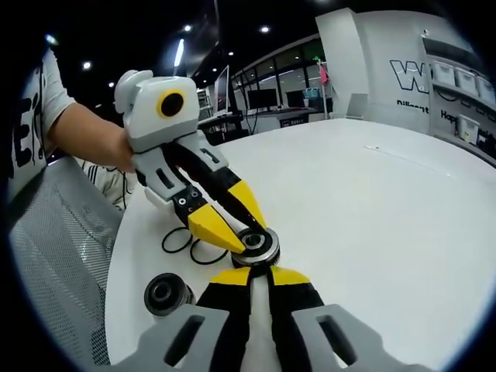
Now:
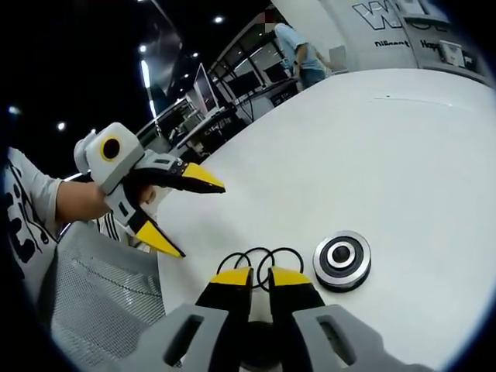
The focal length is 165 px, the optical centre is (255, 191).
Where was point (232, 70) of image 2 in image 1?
[257, 81]
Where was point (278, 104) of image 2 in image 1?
[285, 126]
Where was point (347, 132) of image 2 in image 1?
[321, 168]
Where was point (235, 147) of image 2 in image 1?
[226, 151]
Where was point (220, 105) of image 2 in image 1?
[229, 110]
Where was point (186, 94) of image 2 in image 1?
[207, 87]
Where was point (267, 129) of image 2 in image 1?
[259, 145]
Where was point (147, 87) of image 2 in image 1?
[176, 65]
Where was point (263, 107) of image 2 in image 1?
[269, 125]
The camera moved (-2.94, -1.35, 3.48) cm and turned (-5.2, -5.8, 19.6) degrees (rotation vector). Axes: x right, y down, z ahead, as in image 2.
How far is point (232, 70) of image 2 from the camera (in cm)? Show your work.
Same point in image 1: (257, 81)
Lens distortion: too large to triangulate
Depth ≈ 371.0 cm
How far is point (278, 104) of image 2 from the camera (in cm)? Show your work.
Same point in image 1: (285, 126)
Lens distortion: too large to triangulate
Depth ≈ 191.3 cm
